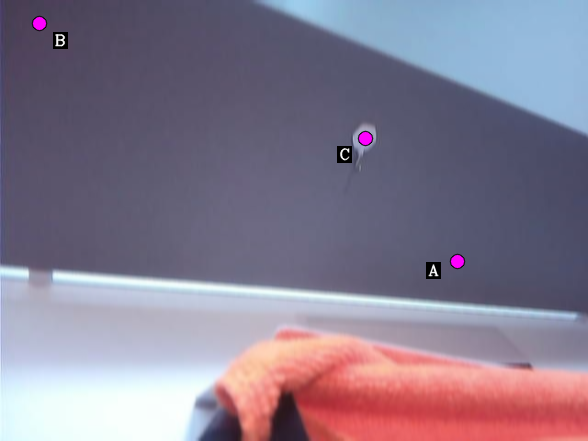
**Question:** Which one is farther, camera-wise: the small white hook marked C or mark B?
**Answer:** small white hook marked C

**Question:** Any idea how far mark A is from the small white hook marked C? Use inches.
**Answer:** 11.3

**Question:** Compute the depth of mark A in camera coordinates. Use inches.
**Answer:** 25.9

